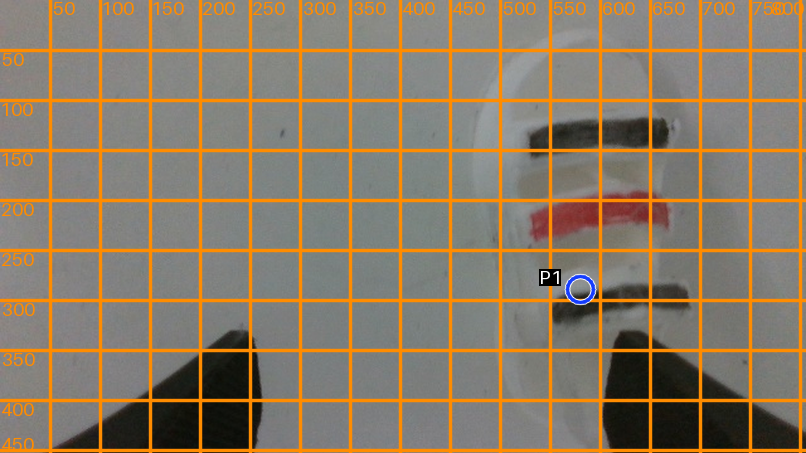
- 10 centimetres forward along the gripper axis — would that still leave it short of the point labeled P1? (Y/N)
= N.
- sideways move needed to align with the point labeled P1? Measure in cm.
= 4.6 right
